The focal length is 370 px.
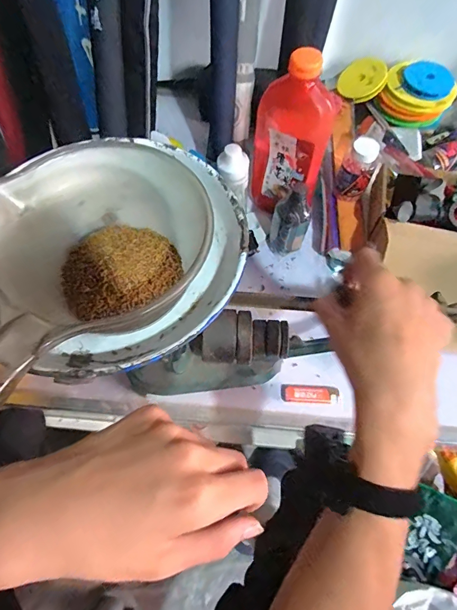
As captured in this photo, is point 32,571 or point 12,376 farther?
point 12,376

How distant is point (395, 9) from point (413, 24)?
0.145ft

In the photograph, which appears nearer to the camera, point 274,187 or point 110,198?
point 110,198

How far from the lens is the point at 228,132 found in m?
0.672

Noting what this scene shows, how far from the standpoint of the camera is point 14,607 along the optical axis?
46.3cm

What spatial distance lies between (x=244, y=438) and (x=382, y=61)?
83.1 centimetres

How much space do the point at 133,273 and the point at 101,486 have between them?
0.179 m

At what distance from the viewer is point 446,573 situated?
0.684 m

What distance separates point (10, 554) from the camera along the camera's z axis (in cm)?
19.3

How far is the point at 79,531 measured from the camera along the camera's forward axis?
0.640 feet

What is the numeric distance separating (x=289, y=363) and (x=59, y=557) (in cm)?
41.1

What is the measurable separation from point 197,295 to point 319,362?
0.282 meters

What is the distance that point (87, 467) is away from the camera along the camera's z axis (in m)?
0.210

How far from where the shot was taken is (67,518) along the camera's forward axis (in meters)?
0.195

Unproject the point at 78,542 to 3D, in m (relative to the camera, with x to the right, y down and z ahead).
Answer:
(-0.078, 0.124, 0.195)

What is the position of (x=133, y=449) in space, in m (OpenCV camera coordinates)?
(-0.055, 0.084, 0.219)

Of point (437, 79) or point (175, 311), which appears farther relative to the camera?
point (437, 79)

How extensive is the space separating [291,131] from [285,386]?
0.365 metres

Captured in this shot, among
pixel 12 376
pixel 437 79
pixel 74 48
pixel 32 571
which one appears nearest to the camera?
pixel 32 571

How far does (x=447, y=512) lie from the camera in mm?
654

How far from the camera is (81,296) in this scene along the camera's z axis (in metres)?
0.334

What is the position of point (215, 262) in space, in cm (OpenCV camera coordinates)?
(-1.4, -4.3, 37.9)

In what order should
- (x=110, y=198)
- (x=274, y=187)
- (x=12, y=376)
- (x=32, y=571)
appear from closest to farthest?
(x=32, y=571), (x=12, y=376), (x=110, y=198), (x=274, y=187)
